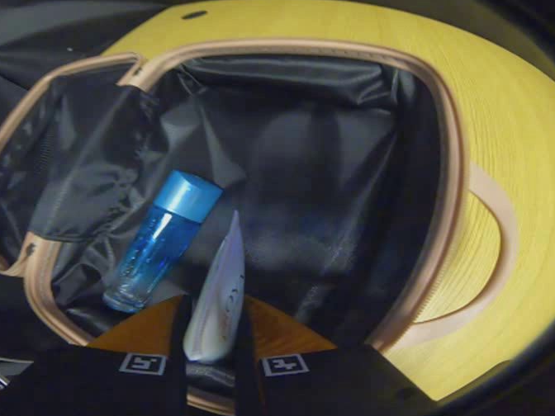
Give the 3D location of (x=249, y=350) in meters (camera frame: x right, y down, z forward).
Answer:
(-0.007, 0.064, 0.084)

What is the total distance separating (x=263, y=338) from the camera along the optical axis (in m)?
0.094

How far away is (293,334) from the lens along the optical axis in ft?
0.324

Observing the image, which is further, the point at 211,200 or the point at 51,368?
the point at 211,200

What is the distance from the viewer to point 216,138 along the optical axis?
212 millimetres

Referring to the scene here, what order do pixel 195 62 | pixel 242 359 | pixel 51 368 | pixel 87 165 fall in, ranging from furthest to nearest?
pixel 195 62, pixel 87 165, pixel 242 359, pixel 51 368

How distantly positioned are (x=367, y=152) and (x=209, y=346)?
0.622 feet

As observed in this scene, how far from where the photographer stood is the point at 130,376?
0.049 m

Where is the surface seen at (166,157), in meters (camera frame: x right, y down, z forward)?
(-0.096, -0.052, 0.202)

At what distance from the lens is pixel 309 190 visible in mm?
196

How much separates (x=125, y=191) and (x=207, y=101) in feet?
0.422

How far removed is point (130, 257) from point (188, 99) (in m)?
0.179

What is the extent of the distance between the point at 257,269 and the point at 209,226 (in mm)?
54

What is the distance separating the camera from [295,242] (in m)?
0.188

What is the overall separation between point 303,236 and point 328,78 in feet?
0.491

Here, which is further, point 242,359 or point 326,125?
point 326,125

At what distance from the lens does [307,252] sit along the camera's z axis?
185 millimetres

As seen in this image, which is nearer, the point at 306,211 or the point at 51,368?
the point at 51,368

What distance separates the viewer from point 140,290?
16.0 cm

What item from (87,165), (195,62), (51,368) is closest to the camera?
(51,368)

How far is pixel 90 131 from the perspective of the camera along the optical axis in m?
0.141

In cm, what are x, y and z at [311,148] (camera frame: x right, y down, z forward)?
(3.1, -5.5, 20.1)
